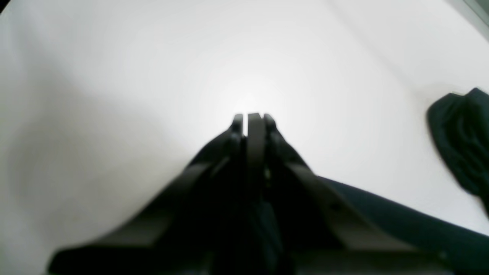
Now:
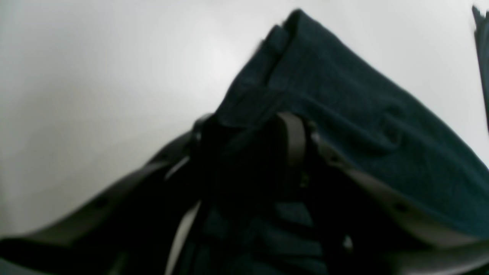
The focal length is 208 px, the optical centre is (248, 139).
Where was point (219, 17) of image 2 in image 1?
out of view
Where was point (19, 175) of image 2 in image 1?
out of view
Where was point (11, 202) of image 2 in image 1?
out of view
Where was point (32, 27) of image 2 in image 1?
out of view
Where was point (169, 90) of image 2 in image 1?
out of view
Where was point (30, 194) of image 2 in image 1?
out of view
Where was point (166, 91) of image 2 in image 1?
out of view
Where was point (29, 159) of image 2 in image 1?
out of view
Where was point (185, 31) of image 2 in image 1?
out of view
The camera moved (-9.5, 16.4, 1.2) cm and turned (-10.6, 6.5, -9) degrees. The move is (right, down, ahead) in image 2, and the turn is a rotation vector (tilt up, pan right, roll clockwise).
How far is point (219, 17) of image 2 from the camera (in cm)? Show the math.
Match in image 1: out of view, so can't triangulate
Depth by eye ~ 11.9 cm
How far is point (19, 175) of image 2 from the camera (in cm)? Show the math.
Match in image 1: out of view, so can't triangulate
Depth by eye ~ 8.5 cm
